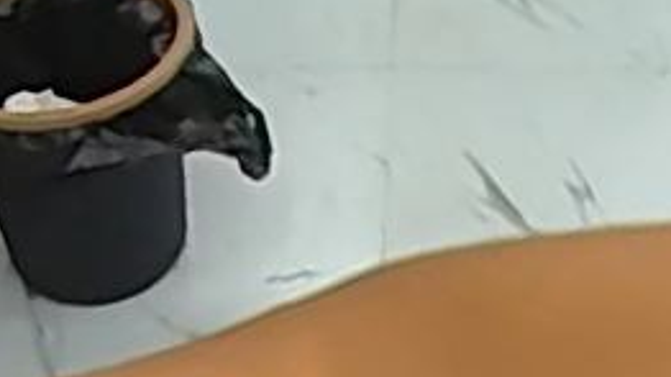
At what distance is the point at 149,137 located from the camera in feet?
4.207

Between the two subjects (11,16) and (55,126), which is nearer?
(55,126)

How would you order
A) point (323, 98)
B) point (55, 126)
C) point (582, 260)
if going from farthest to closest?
point (323, 98) > point (55, 126) > point (582, 260)

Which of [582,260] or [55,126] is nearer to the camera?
[582,260]

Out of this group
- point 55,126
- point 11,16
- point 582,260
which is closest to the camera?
point 582,260

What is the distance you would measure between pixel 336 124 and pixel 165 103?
1.429 ft

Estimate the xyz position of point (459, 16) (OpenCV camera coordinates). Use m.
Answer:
(0.160, -0.221, 1.839)

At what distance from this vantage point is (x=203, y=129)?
1.326m

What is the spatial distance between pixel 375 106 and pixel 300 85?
0.092m

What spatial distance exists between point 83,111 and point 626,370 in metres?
1.006

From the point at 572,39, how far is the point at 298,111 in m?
0.341

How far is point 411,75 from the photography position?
67.72 inches

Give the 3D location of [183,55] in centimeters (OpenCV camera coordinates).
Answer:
(-13.9, -12.2, 130.6)

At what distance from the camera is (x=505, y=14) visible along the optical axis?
181.5 centimetres

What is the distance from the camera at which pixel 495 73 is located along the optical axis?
1.721 metres

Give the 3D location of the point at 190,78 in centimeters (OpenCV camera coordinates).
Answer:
(-13.2, -10.1, 130.6)

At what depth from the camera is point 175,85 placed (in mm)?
1295

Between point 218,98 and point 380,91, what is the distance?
410mm

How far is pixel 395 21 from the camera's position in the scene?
6.116 ft

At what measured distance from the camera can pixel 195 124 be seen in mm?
1319

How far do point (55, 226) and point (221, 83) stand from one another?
0.703 feet

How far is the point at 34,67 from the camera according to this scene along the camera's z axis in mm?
1333
